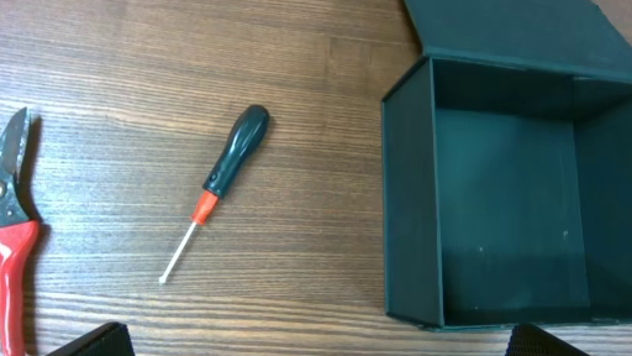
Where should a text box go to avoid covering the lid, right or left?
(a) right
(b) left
b
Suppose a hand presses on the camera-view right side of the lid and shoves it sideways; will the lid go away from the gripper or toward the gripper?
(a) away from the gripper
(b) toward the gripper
b
